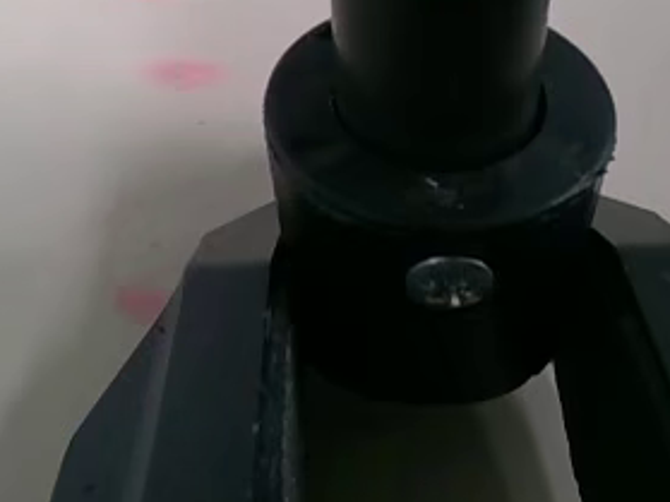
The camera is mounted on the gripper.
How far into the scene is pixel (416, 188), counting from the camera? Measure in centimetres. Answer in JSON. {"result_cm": 7}
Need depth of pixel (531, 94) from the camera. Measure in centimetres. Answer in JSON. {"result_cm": 7}
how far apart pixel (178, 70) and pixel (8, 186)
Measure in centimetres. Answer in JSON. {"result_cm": 3}
